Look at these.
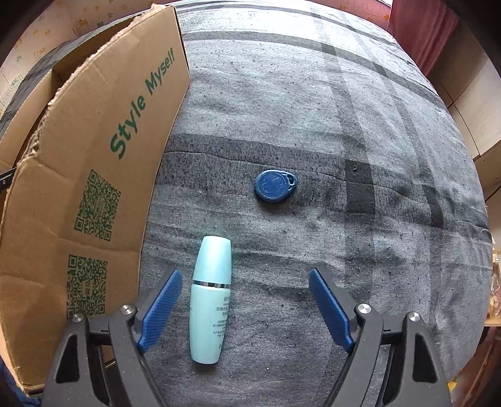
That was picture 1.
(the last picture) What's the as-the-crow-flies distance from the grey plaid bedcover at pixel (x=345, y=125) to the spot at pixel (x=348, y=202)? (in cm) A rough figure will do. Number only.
9
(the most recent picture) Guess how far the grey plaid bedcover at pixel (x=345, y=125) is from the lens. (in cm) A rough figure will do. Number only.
18
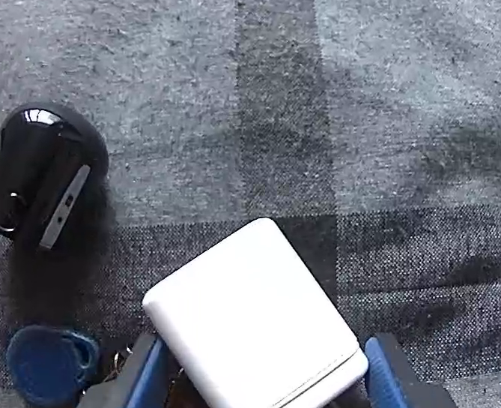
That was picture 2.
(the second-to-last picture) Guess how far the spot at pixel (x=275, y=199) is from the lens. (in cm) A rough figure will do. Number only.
15
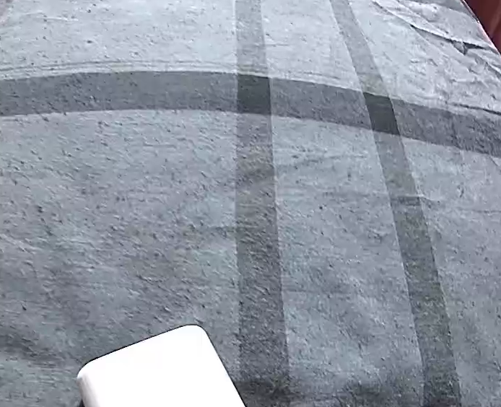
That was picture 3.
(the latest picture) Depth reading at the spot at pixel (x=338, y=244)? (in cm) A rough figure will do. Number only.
30
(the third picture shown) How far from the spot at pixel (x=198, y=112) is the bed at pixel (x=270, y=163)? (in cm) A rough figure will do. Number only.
7
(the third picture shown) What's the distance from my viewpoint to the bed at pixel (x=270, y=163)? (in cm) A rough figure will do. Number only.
33
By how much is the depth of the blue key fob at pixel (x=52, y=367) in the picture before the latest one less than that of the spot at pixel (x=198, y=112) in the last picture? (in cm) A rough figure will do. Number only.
23
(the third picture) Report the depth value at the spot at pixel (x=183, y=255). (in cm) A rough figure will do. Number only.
27
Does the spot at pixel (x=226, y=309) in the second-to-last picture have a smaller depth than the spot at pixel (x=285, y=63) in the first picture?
Yes.
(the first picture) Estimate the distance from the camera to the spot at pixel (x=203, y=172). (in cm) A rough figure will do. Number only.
15
